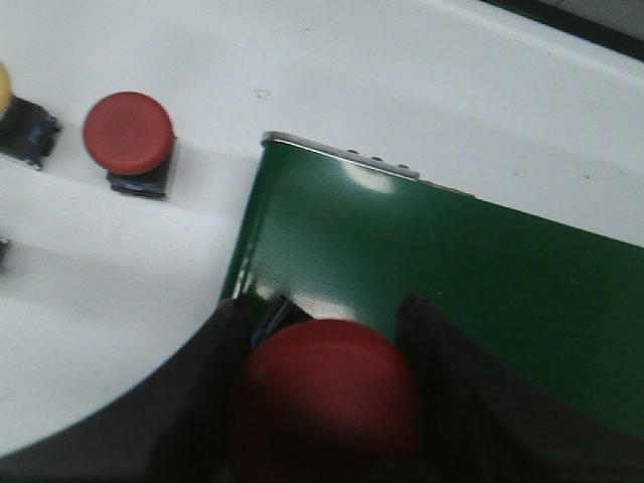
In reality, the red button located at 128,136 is 4 cm wide.
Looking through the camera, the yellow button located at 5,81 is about 22 cm away.
